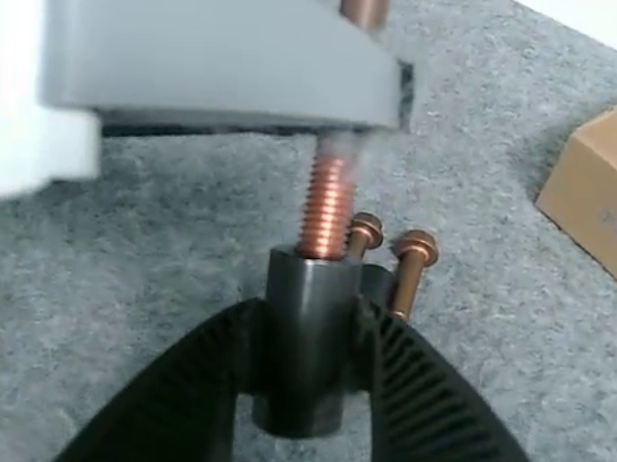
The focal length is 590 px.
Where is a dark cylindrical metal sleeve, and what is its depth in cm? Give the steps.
Position in the image: (305, 313)
Endpoints: (289, 437), (312, 260)
Apparent size = √((312 - 289)² + (437 - 260)²) = 178 px
True size ≈ 3.5 cm
Distance = focal length × true size / apparent size = 590 × 3.5 / 178 = 11.6 cm
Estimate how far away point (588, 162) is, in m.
0.275
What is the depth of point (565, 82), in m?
0.402
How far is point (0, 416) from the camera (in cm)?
20.5
